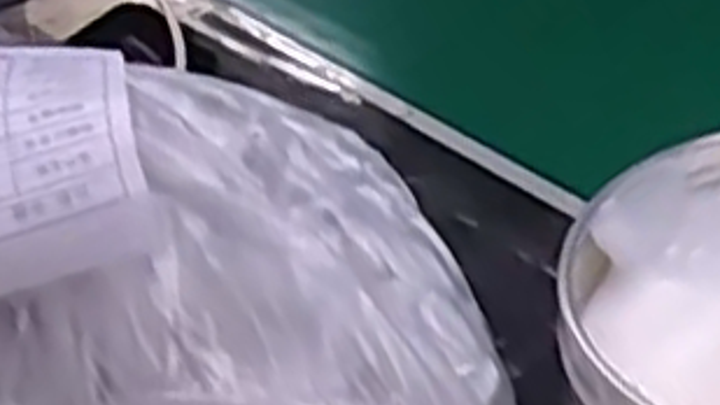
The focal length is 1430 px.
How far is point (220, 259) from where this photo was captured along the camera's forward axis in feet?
0.986

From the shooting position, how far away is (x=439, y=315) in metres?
0.341

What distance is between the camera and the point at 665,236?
361 mm

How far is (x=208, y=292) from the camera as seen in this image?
29.9cm

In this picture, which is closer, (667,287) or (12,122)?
(12,122)

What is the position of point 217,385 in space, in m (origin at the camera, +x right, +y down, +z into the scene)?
(-0.029, 0.037, 0.291)

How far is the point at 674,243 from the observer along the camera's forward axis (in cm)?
36.4

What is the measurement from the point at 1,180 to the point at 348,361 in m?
0.081

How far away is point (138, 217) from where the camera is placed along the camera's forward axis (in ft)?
0.960

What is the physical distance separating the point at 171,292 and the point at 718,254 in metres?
0.151

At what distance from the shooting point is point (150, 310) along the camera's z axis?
29.3 cm

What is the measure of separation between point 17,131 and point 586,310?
14.5cm

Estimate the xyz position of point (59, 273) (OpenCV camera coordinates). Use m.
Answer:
(-0.062, 0.014, 0.296)

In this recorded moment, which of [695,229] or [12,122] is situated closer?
[12,122]

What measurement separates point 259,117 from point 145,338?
0.095m

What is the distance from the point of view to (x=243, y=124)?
36.7cm

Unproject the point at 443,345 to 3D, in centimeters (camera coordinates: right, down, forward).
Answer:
(2.0, 3.3, 33.5)

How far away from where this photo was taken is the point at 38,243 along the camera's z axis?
0.294 metres

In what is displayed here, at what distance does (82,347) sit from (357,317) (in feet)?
0.188

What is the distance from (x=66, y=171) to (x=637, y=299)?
141 millimetres

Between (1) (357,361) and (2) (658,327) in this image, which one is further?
(2) (658,327)
